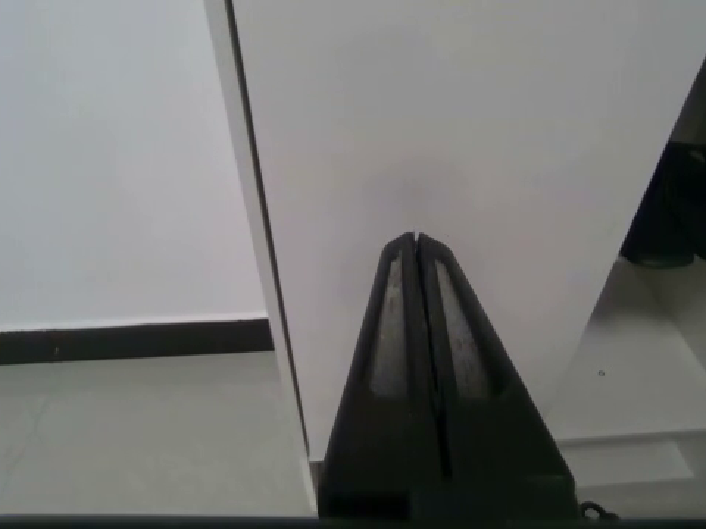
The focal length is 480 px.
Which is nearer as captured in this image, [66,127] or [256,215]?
[256,215]

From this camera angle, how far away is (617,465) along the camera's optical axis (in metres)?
0.621

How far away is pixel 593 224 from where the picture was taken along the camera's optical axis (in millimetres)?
309

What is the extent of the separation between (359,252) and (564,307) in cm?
17.1

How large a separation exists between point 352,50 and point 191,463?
60.4 centimetres

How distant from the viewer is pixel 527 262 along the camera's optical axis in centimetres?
32.7

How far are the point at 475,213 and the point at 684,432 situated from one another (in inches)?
17.24

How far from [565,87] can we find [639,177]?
8.6 cm

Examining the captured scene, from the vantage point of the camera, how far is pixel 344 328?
1.151ft

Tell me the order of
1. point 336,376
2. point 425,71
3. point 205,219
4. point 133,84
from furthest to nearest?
point 205,219 > point 133,84 > point 336,376 > point 425,71

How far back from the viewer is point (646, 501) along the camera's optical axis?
60.2 centimetres

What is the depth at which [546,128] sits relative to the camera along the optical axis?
262mm

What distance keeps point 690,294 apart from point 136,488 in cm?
75.7

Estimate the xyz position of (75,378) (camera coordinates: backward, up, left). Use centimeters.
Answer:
(-75.4, -17.5, 42.2)

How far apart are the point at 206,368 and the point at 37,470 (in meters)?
0.246

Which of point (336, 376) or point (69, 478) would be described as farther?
point (69, 478)

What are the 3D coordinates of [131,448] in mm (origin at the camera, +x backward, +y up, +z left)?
(-674, -254, 303)

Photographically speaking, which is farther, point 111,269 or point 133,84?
point 111,269

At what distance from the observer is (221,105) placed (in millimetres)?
529

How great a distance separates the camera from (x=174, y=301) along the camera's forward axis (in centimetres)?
71.2

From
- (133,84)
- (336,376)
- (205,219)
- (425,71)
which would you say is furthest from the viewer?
(205,219)

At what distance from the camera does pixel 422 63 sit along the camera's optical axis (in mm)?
234

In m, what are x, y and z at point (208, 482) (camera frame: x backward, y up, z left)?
(-0.637, -0.286, 0.189)
